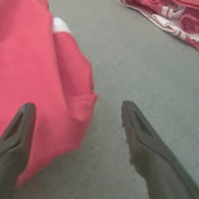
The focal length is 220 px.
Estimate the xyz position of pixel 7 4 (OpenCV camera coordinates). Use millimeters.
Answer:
(-75, -78, 168)

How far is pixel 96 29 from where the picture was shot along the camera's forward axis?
30.6cm

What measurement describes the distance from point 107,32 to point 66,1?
11.0 cm

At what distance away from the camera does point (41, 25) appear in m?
0.149

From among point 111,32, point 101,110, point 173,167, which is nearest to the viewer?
point 173,167

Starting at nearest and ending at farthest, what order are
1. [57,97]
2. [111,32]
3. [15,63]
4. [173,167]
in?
[173,167] → [57,97] → [15,63] → [111,32]

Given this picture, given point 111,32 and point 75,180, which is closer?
point 75,180

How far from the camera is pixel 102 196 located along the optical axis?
0.517 feet

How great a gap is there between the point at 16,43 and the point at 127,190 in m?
0.134

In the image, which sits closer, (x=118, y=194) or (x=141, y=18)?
(x=118, y=194)

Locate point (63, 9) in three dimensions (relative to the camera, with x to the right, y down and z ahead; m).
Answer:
(-0.056, -0.140, 0.327)

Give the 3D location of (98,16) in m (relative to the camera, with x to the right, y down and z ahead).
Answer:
(-0.001, -0.132, 0.340)

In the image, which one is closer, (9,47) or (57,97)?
(57,97)

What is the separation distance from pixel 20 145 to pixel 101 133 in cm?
11.7

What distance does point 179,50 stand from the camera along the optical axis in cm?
33.1

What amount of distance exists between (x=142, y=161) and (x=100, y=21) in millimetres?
281

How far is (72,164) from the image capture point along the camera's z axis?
164mm

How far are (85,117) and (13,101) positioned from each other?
4.3 cm

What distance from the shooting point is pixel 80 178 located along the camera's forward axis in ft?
0.524

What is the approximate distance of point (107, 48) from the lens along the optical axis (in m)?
0.277

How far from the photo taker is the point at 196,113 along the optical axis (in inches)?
9.80

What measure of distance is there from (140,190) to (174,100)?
11.6cm

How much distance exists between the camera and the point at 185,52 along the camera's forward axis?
1.090 feet
